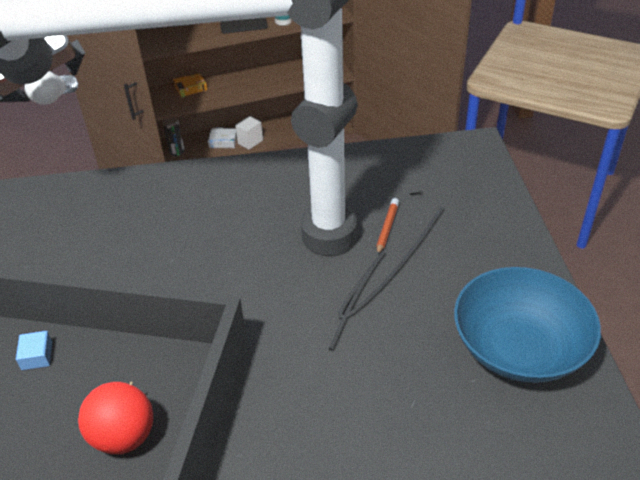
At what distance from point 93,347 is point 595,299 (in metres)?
1.612

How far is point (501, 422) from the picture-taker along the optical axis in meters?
0.786

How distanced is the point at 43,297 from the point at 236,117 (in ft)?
6.374

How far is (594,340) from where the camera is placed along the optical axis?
0.805 m

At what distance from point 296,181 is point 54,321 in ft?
1.247

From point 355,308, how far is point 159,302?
0.747 ft

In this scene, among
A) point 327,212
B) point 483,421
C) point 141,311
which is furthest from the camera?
point 327,212

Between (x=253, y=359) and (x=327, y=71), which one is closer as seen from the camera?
(x=327, y=71)

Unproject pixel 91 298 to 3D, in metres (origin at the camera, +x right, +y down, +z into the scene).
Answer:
(-0.257, 0.066, 0.852)

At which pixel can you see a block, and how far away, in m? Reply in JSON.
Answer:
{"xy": [34, 350], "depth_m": 0.843}

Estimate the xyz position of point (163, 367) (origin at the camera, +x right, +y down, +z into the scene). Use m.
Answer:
(-0.175, 0.143, 0.848)

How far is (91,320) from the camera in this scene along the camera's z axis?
2.892 feet

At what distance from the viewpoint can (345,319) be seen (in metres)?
0.886

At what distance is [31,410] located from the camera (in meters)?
0.813

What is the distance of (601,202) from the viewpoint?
2401mm

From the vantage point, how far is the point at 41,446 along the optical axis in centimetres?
78.1

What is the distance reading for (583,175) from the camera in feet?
8.198

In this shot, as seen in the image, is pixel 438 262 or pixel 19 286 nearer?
pixel 19 286
